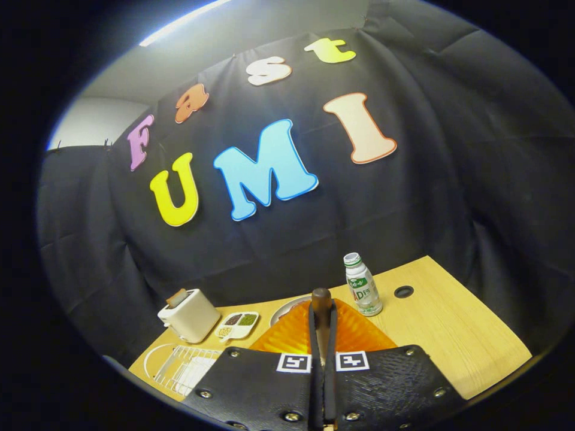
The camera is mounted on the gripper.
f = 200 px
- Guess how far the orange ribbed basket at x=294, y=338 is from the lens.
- Around 9 cm.
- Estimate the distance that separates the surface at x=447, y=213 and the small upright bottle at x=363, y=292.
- Around 49 cm.
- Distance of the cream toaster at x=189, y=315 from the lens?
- Around 52 cm.
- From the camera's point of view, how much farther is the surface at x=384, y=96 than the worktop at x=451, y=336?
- Around 34 cm.
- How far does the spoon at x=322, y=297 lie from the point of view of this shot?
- Around 11 cm.
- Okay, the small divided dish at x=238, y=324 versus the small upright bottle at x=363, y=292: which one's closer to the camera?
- The small upright bottle.
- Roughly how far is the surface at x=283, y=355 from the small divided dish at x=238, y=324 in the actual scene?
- Around 63 cm.
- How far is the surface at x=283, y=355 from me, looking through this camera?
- Around 6 cm.
